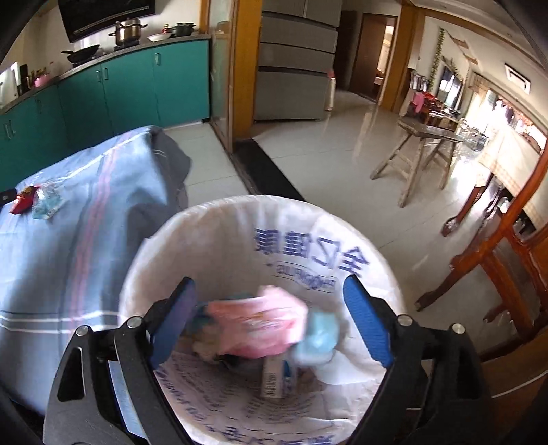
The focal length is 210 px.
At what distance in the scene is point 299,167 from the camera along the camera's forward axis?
123.4 centimetres

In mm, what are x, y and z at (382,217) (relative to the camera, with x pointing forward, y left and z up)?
(1002, -584, 26)

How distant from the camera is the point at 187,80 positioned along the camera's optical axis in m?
1.273

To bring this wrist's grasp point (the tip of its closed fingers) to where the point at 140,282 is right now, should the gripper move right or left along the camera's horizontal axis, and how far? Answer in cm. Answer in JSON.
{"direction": "left", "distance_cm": 12.0}

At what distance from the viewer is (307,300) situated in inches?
11.91

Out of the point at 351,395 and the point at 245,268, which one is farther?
the point at 245,268

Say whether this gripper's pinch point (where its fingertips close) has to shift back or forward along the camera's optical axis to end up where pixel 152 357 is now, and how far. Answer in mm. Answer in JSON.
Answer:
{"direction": "back", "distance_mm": 74}

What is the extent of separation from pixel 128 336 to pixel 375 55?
17.445 feet

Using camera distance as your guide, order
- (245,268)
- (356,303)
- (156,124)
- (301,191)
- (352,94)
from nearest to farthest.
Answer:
(356,303) → (245,268) → (301,191) → (156,124) → (352,94)

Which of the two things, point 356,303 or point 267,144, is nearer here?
point 356,303

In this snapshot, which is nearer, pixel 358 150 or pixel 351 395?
pixel 351 395

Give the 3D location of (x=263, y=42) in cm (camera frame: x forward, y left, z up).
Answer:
(113.2, 5.5, 132.4)

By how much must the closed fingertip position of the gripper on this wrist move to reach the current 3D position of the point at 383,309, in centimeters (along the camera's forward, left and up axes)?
(-5.4, -4.6, -0.1)

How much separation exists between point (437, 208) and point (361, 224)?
748 millimetres

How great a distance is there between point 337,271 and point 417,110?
3936 mm

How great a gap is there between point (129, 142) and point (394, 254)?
1.017m

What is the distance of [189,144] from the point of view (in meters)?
1.351

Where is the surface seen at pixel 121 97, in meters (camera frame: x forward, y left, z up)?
(1.091, 1.146, 0.954)

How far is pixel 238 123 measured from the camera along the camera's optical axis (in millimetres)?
1291

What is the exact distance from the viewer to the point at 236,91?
3.651 ft

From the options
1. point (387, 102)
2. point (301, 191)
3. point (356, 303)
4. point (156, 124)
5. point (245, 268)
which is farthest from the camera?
point (387, 102)

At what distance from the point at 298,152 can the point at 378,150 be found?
2.675 ft

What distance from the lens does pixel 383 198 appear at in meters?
1.114

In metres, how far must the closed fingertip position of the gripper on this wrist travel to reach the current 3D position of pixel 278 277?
0.195

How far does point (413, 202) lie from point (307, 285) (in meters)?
1.213

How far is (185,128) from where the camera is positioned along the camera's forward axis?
1.541 m

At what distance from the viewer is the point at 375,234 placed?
0.910 metres
